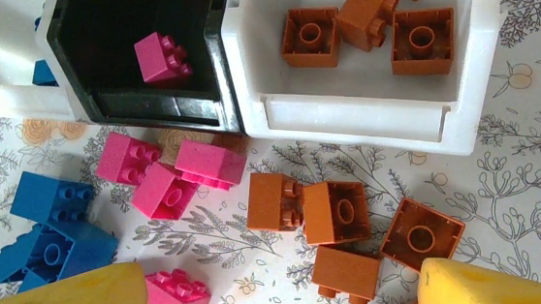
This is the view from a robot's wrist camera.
Input: To line up with the black container at x=114, y=0, should the gripper head left or head right?
A) right
B) left
Output: B
Input: Would the fingertips go beyond being level with the black container at x=114, y=0 if the gripper moved 45 centimeters the way it points?
A) No
B) Yes
Output: B
